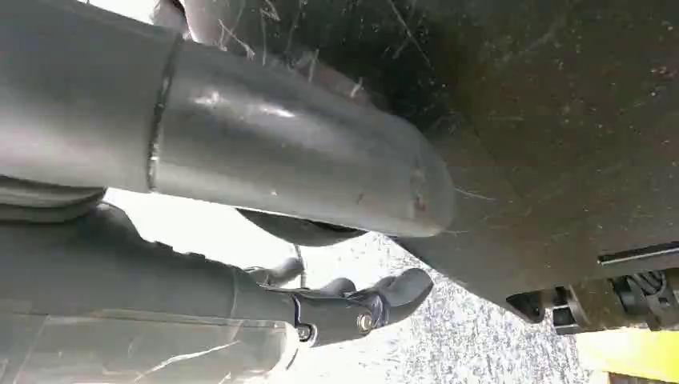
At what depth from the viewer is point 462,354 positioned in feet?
2.512

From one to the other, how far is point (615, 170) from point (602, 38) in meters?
0.043

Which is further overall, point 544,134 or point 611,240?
point 611,240

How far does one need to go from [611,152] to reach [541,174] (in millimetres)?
17

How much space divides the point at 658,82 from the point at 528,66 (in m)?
0.028

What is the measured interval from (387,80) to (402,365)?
893 mm

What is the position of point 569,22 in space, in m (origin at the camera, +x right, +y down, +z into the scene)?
(0.045, -0.034, 0.067)

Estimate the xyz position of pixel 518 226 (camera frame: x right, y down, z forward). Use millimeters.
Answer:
(63, 11, 121)

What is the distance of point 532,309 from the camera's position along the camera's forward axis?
0.720ft

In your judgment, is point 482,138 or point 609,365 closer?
point 482,138

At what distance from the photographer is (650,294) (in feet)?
0.519

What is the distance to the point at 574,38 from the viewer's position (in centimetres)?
7.0

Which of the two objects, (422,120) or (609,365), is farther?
(609,365)

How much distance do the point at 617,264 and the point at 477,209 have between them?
74mm

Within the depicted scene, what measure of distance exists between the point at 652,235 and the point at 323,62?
4.99 inches

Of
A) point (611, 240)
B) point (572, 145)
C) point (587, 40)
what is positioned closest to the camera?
point (587, 40)

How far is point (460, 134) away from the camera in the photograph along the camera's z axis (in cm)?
9.0

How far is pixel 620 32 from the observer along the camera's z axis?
2.66 inches

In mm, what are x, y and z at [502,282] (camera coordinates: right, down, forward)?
(77, 42, 164)

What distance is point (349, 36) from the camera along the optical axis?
77mm

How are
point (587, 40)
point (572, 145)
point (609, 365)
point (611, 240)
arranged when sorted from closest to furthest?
point (587, 40) < point (572, 145) < point (611, 240) < point (609, 365)

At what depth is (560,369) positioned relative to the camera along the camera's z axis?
0.657 meters

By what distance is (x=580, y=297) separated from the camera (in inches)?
6.62
